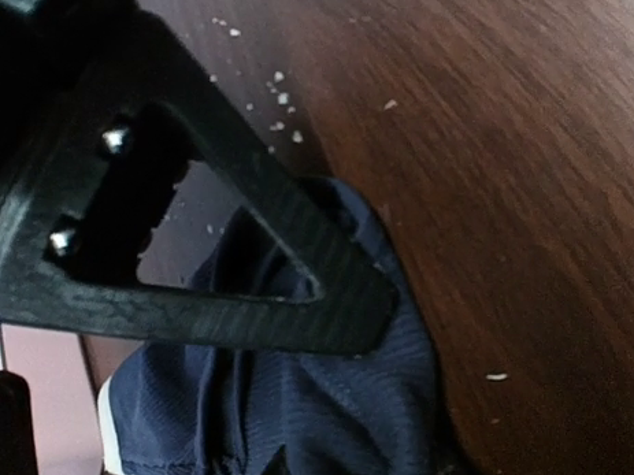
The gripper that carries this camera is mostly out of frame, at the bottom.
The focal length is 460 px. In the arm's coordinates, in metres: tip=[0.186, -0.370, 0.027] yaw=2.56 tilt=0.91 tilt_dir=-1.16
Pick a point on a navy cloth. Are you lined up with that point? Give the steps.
Navy cloth: pixel (203, 415)
Spot straight below the gripper: (379, 459)
Error right in the image ≈ -0.079 m
Error up in the image ≈ -0.014 m, ignoring height (the point only appears above the landing spot because of the viewpoint)
Image right, in the arm's axes = (cos(yaw), sin(yaw)) = (cos(2.56), sin(2.56)) = (-0.836, 0.549)
Image up, in the arm's axes = (-sin(yaw), cos(yaw)) = (-0.549, -0.836)
Move = error right · image right + error up · image up = -0.079 · (-0.836, 0.549) + (-0.014) · (-0.549, -0.836) = (0.074, -0.032) m
Goal = tip + move = (0.186, -0.370) + (0.074, -0.032) = (0.260, -0.402) m
Length of the move = √(0.074² + (-0.032)²) = 0.081 m
Lined up (within 0.02 m)? 0.081 ≥ 0.02, so no
